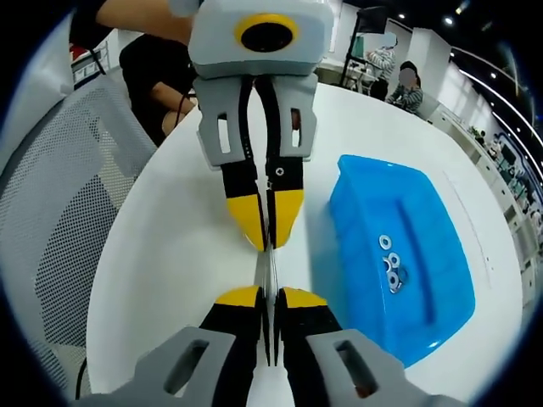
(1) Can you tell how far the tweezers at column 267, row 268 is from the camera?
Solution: approximately 130 mm
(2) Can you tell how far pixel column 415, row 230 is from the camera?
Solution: approximately 156 mm
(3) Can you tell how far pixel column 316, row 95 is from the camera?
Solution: approximately 414 mm
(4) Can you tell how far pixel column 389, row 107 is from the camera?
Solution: approximately 506 mm
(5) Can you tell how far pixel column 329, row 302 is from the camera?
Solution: approximately 118 mm
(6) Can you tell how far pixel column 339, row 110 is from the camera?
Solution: approximately 357 mm
